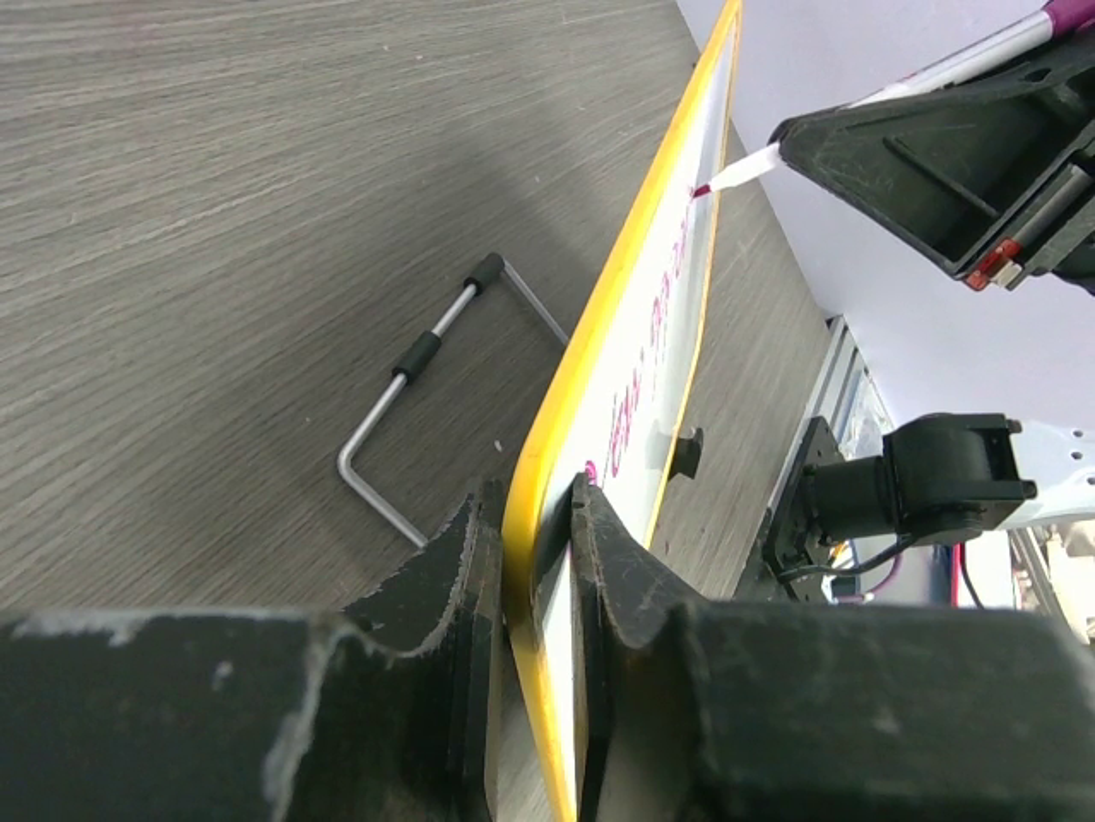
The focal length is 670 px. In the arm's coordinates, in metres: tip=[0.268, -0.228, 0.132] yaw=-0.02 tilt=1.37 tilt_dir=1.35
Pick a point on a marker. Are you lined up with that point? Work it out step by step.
Marker: pixel (1017, 38)
Where the gripper would land if lowered straight down: (285, 569)
Error right in the image: about 0.125 m
Error up in the image: about 0.166 m
Image right, in the arm's axes = (cos(yaw), sin(yaw)) = (cos(-0.02), sin(-0.02)) = (1.000, -0.020)
Image up, in the arm's axes = (-sin(yaw), cos(yaw)) = (0.020, 1.000)
Move = error right * image right + error up * image up = 0.125 * (1.000, -0.020) + 0.166 * (0.020, 1.000) = (0.128, 0.164) m
Goal = tip + move = (0.268, -0.228) + (0.128, 0.164) = (0.396, -0.064) m
Distance to move = sqrt(0.128^2 + 0.164^2) = 0.208 m
Lined up (within 0.02 m)? 0.208 >= 0.02, so no
